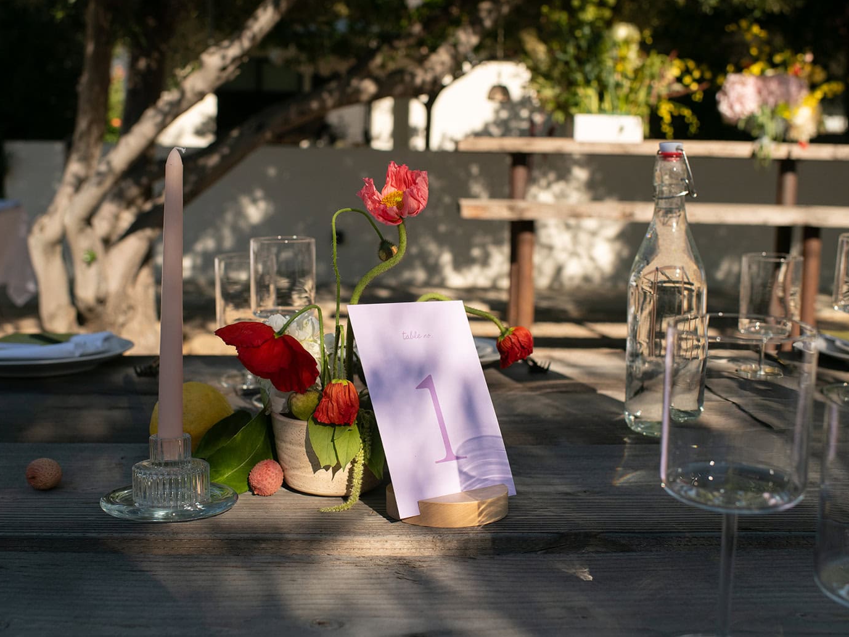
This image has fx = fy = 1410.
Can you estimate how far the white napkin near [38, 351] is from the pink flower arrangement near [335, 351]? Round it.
approximately 2 feet
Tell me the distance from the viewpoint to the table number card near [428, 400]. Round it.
approximately 4 feet
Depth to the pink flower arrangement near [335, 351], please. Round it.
approximately 4 feet
